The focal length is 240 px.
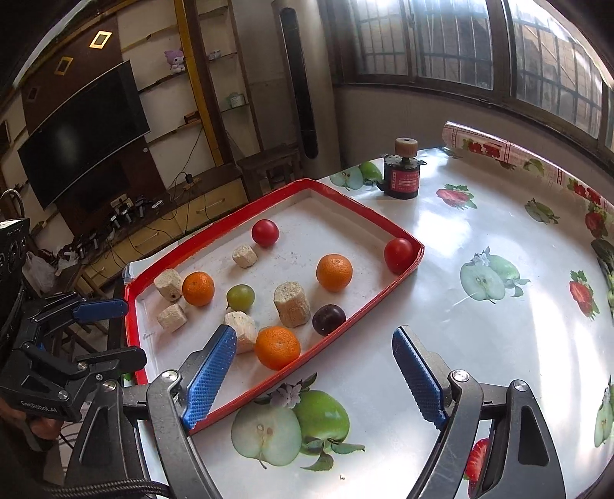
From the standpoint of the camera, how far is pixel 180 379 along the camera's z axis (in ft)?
0.23

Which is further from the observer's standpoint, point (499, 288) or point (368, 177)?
point (368, 177)

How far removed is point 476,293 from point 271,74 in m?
2.06

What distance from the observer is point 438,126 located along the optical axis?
44.55 inches

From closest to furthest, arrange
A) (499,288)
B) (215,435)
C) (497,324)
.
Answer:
(215,435)
(497,324)
(499,288)

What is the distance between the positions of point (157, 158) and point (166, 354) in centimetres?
201.4

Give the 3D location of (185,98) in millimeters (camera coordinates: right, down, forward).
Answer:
(-1016, -1324, 1329)

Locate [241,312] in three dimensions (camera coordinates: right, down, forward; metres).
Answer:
(-0.063, 0.042, 0.199)

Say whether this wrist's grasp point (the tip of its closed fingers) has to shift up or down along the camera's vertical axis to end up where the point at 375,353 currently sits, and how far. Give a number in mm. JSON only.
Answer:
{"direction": "down", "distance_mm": 38}

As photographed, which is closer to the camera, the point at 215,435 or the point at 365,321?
the point at 215,435

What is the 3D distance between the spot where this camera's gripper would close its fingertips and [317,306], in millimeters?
93

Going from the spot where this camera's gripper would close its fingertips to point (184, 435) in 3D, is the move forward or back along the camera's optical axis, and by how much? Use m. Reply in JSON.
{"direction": "back", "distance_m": 0.082}

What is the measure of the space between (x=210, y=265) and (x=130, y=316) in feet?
0.40

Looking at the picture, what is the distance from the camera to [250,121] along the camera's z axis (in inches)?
65.90

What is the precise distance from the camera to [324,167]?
1.95m

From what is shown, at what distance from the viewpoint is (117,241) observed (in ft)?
4.27

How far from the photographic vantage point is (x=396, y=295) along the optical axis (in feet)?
0.73

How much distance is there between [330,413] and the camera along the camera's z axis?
0.15 m

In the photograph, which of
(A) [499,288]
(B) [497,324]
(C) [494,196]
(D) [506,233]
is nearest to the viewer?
(B) [497,324]

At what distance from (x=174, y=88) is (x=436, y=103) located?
6.205 feet

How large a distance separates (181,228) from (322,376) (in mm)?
1743

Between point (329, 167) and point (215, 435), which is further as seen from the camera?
point (329, 167)

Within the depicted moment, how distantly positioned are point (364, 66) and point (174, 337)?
7.376ft

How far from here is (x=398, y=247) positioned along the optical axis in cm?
22.6

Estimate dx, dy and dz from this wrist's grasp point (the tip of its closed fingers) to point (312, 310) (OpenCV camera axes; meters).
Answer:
(-0.001, 0.007, 0.090)

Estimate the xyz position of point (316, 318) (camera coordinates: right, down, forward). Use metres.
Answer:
(0.003, 0.046, 0.195)

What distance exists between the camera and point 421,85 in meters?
1.11
